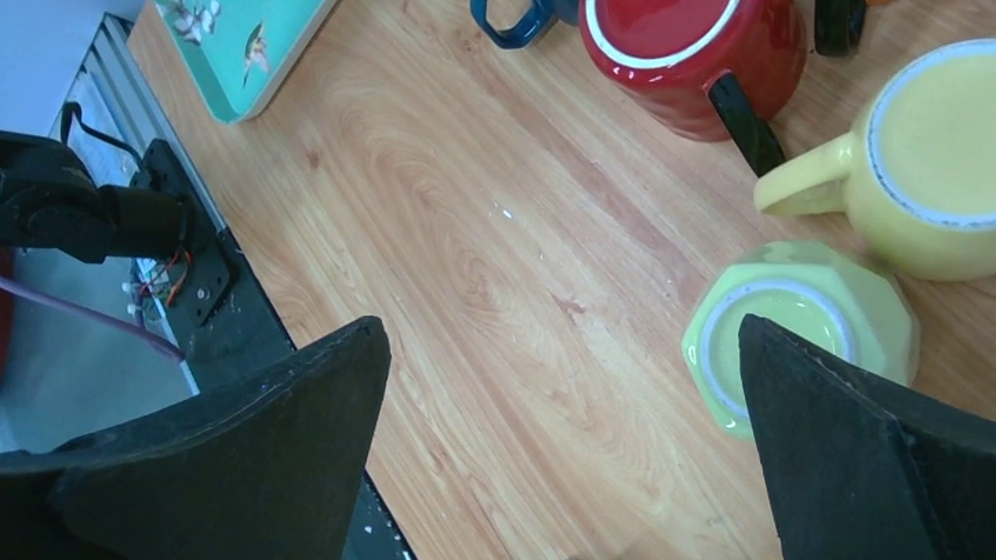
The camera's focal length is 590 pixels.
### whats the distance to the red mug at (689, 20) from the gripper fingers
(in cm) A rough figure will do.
15 centimeters.

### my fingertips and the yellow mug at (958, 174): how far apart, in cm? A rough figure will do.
13 centimeters.

